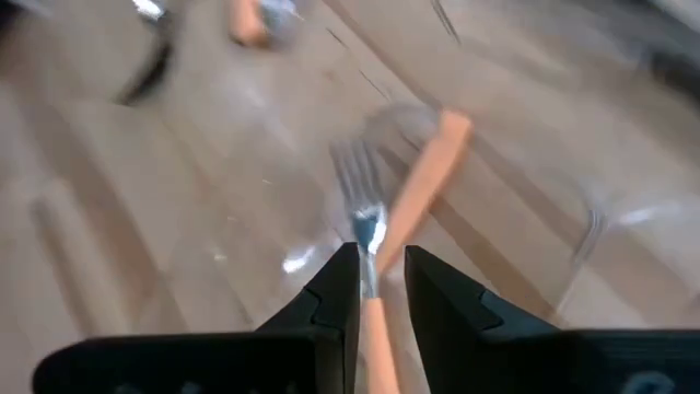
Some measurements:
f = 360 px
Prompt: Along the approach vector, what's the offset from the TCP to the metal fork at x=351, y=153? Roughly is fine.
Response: The metal fork at x=351, y=153: 13 centimetres.

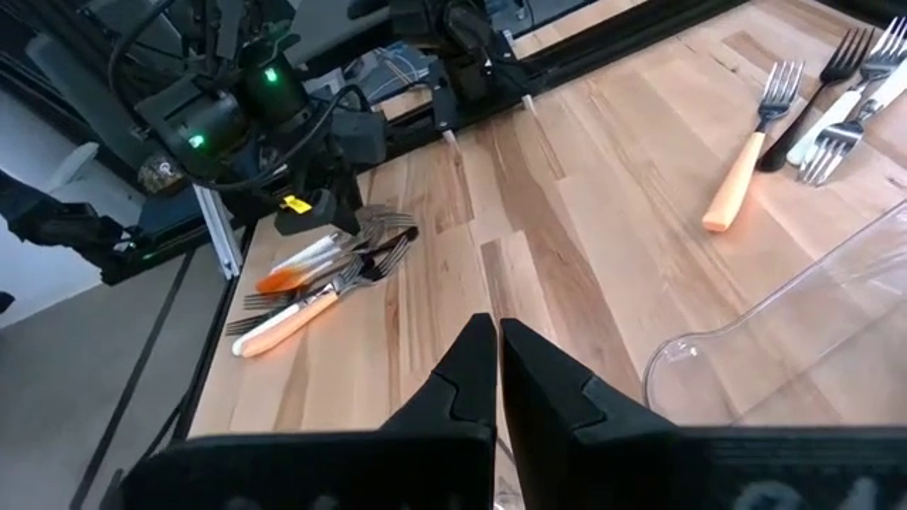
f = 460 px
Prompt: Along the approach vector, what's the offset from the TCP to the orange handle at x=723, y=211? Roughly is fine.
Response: The orange handle at x=723, y=211: 24 centimetres.

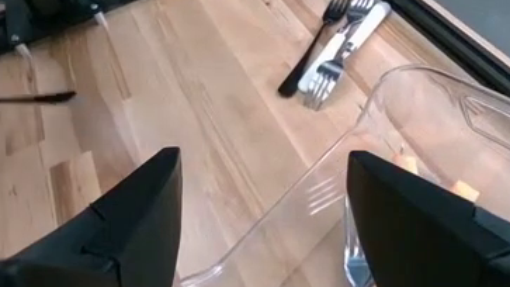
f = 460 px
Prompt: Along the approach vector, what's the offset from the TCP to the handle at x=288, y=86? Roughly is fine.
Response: The handle at x=288, y=86: 34 centimetres.

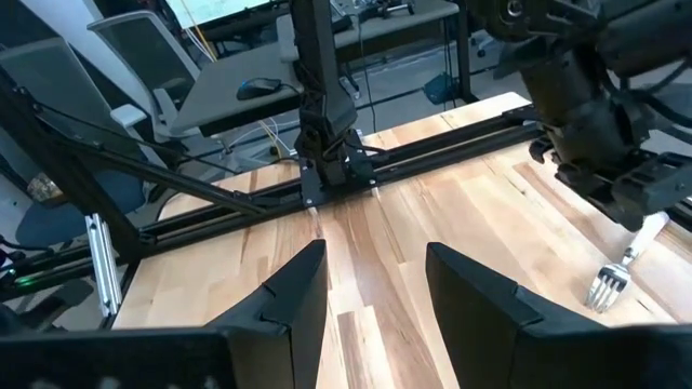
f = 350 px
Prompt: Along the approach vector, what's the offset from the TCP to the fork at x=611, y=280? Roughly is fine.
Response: The fork at x=611, y=280: 20 centimetres.

